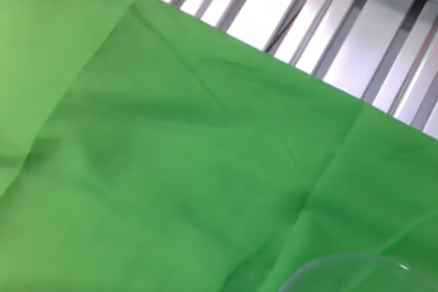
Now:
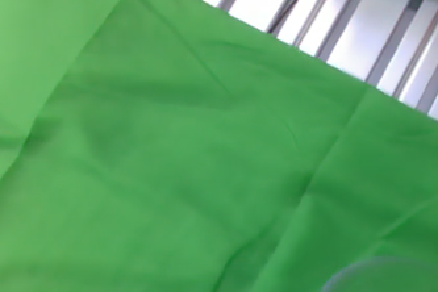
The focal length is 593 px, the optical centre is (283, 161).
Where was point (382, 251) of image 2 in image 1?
[379, 267]
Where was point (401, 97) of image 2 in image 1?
[396, 114]
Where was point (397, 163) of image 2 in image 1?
[394, 180]
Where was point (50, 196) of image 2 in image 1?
[49, 214]
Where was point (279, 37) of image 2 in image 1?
[276, 56]
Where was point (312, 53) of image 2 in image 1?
[309, 71]
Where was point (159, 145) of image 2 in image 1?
[158, 163]
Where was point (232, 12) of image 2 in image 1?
[230, 31]
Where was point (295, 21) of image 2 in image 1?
[291, 40]
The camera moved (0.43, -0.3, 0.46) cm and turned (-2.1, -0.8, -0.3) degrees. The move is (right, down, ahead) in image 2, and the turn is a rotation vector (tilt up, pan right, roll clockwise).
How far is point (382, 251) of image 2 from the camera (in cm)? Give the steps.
In image 1: (379, 267)
Lens distortion: small
Corrected for the turn = (379, 267) rotated by (2.1, 0.8, 0.3) degrees = (386, 245)
Parallax in y = 245 - 251 = -6 px, too small to triangulate
Estimated depth ≈ 37.9 cm
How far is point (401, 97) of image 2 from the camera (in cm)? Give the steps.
In image 1: (396, 114)
Lens distortion: small
Corrected for the turn = (396, 114) rotated by (2.1, 0.8, 0.3) degrees = (405, 93)
Parallax in x = 405 - 401 = 4 px, too small to triangulate
Estimated depth ≈ 41.1 cm
